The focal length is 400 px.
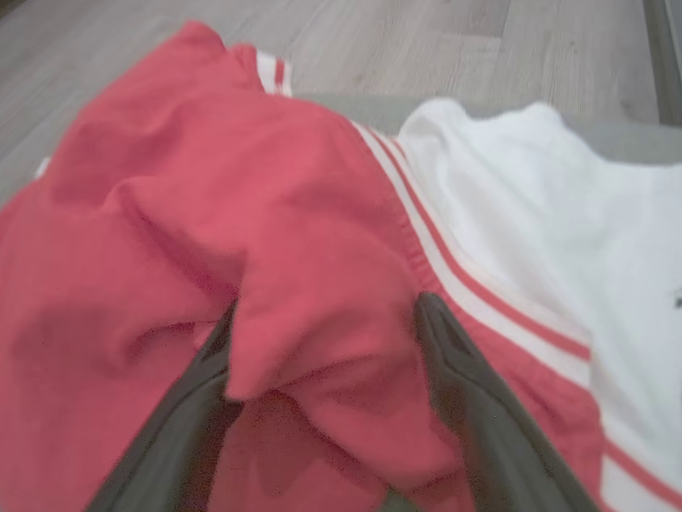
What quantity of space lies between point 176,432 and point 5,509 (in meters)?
0.074

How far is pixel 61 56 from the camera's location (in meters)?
1.060

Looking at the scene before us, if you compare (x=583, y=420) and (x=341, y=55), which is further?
(x=341, y=55)

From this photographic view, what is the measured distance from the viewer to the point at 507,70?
2.659 ft

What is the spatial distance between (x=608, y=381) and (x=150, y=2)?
148.1 cm

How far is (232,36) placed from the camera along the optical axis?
3.200ft

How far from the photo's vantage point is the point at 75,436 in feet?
0.310

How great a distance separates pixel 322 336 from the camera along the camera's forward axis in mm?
81

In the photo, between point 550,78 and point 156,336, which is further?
point 550,78

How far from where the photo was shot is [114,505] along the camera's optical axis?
0.053 m

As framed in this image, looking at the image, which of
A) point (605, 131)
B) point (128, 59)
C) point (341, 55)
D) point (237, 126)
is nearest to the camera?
point (237, 126)

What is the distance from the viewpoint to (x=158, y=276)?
9.7cm

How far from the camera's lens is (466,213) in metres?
0.132

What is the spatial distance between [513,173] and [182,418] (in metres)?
0.128

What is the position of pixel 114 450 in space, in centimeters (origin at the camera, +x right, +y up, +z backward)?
(-5.7, -4.9, -9.6)

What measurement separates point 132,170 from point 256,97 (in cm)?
4.1

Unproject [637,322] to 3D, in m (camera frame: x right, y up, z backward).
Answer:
(0.083, -0.018, -0.108)
